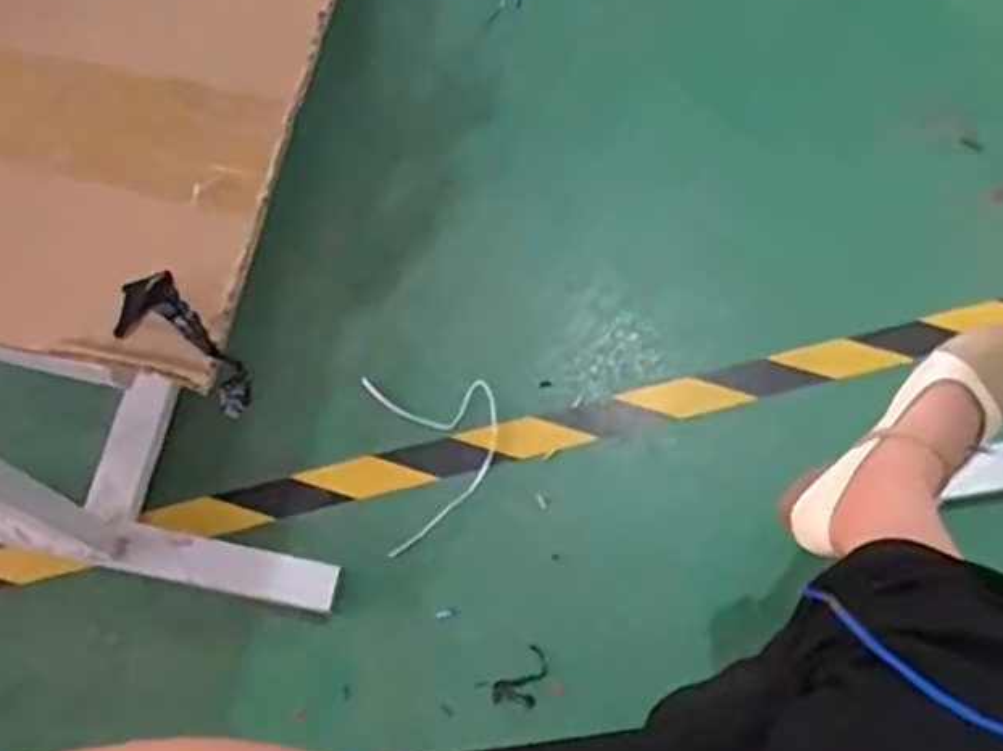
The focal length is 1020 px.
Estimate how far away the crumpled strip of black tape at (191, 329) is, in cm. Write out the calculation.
Opposite edges: (126, 282), (234, 419)
Physical size ≈ 7.7 cm
Size in the image = √((234 - 126)² + (419 - 282)²) = 174 px
Depth = focal length × physical size / size in the image = 1020 × 7.7 / 174 = 45.1 cm
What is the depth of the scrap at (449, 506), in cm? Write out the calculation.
Opposite edges: (388, 398), (388, 558)
Physical size ≈ 17.1 cm
Size in the image = 558 - 398 = 160 px
Depth = focal length × physical size / size in the image = 1020 × 17.1 / 160 = 109.0 cm
